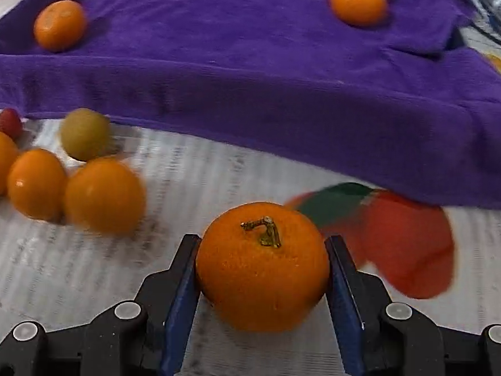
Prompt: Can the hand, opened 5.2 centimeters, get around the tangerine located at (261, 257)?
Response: Yes

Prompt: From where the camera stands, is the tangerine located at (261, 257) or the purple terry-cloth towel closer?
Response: tangerine

